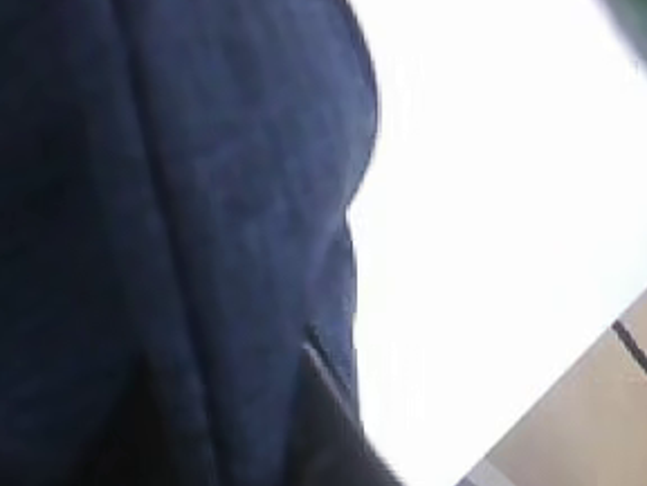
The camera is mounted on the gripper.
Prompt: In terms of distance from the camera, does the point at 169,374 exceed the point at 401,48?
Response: Nope

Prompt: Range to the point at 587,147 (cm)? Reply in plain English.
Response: The point at 587,147 sits about 37.7 cm away.

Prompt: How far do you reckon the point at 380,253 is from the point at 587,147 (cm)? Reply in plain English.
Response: ~8.7 cm

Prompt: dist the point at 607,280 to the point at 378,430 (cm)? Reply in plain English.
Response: 9.9 cm or so.

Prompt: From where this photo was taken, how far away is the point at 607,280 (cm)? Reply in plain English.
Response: It's roughly 38.6 cm from the lens.

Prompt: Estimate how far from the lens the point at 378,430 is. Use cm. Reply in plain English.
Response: 34.2 cm from the camera.

